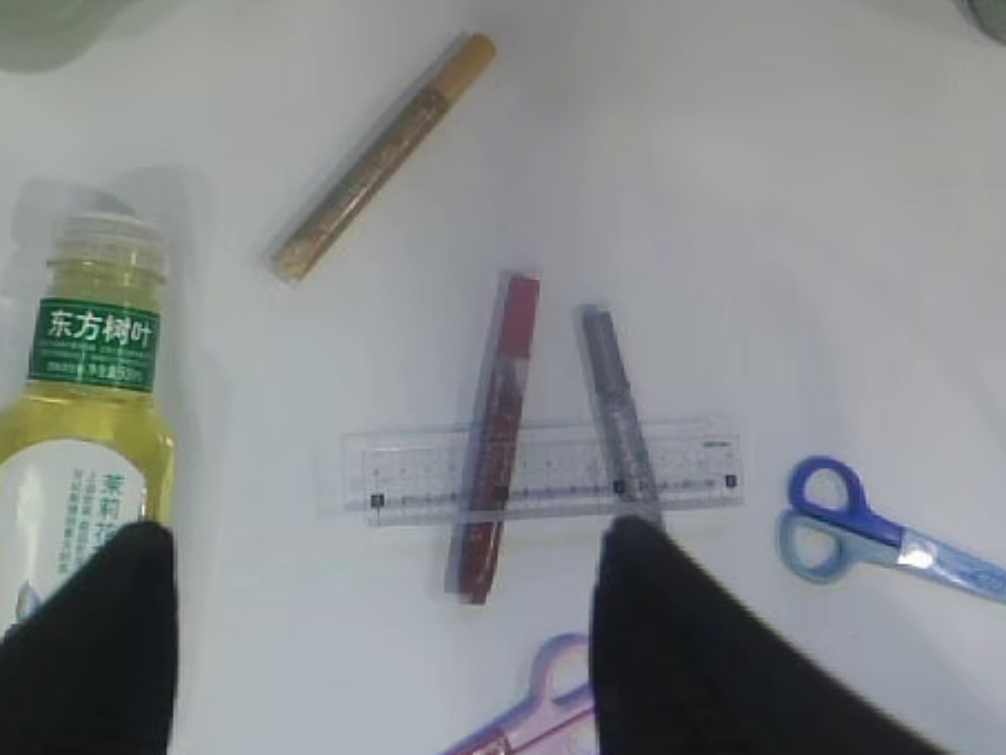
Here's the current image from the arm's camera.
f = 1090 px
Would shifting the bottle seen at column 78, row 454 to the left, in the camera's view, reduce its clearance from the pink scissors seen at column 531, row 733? no
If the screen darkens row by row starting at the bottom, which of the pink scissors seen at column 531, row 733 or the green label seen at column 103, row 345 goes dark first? the pink scissors
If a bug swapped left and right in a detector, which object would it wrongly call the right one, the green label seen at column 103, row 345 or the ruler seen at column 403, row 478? the green label
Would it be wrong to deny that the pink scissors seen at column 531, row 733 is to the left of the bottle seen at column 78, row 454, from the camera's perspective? no
